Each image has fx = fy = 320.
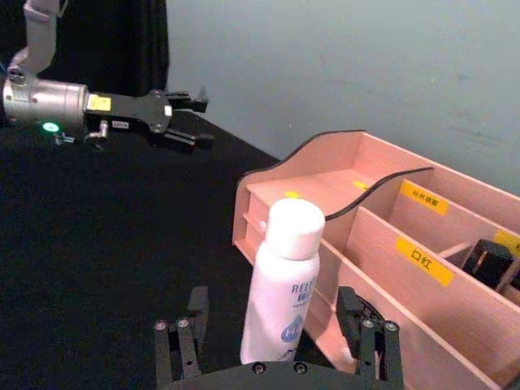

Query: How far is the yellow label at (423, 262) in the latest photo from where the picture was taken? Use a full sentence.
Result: Along the camera's viewing axis, the yellow label at (423, 262) in the latest photo is 25.4 cm out.
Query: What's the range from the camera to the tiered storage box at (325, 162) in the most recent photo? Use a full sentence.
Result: By my estimate, the tiered storage box at (325, 162) in the most recent photo is 41.5 cm from the camera.
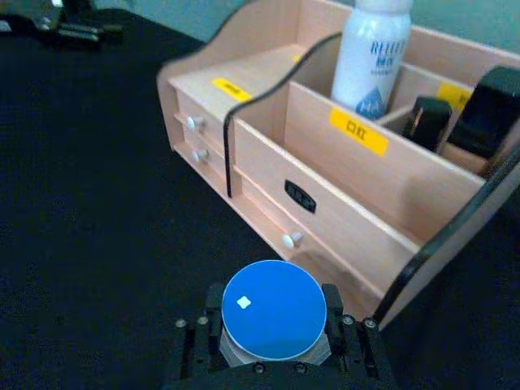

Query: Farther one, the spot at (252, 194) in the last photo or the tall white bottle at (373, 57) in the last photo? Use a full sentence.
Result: Out of the spot at (252, 194) in the last photo and the tall white bottle at (373, 57) in the last photo, the one further from the camera is the spot at (252, 194) in the last photo.
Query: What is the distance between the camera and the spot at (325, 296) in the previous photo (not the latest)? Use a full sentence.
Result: The camera is separated from the spot at (325, 296) in the previous photo (not the latest) by 27.8 cm.
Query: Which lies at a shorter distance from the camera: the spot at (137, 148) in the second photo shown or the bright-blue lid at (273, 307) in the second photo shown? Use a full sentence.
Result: In the depth comparison of the spot at (137, 148) in the second photo shown and the bright-blue lid at (273, 307) in the second photo shown, the closer one is the bright-blue lid at (273, 307) in the second photo shown.
